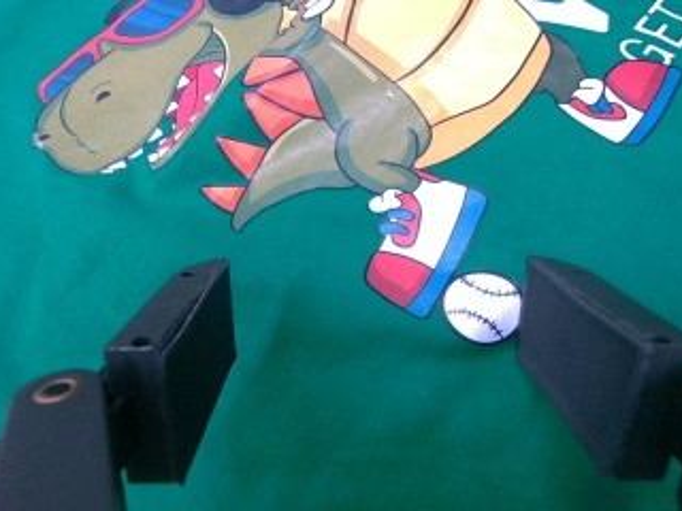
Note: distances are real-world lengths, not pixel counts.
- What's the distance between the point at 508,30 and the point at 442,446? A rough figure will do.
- Roughly 5 in.
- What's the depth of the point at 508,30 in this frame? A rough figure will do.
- Roughly 5 in.
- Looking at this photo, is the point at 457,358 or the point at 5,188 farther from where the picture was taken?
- The point at 5,188.
